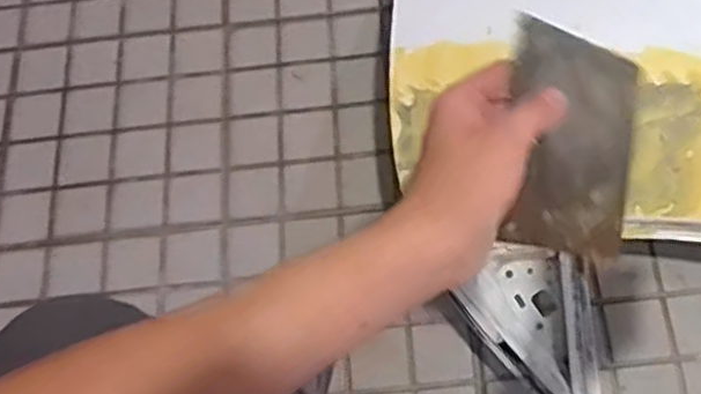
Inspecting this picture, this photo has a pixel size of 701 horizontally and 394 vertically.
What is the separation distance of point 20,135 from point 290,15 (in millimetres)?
434

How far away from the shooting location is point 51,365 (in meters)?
0.396

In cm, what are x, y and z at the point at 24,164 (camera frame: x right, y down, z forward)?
(-46.5, -4.9, 119.8)

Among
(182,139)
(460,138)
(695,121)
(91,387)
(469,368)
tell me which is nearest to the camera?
(91,387)

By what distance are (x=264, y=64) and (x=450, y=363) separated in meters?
0.522

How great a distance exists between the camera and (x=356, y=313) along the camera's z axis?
411mm

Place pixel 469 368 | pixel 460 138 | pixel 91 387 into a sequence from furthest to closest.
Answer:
1. pixel 469 368
2. pixel 460 138
3. pixel 91 387

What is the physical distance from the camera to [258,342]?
397 mm

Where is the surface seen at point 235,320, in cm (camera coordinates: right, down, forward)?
(-5.5, 5.9, 39.6)

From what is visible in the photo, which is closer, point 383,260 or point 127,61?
point 383,260

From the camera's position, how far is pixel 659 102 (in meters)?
0.847

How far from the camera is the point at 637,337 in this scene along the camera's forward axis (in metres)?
0.980

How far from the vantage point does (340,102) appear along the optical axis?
1162 mm

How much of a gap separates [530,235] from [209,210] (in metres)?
0.713

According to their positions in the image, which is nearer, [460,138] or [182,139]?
[460,138]

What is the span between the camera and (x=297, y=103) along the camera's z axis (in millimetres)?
1171

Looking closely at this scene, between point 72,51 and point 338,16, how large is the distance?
16.29 inches

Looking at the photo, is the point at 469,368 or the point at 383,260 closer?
the point at 383,260

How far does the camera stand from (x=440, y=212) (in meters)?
0.407

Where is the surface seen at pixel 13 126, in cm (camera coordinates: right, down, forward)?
(-49.4, -10.6, 122.5)

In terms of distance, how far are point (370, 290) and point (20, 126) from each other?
0.968m

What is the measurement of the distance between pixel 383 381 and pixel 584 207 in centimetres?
58.7

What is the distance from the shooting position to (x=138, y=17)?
1.263 metres
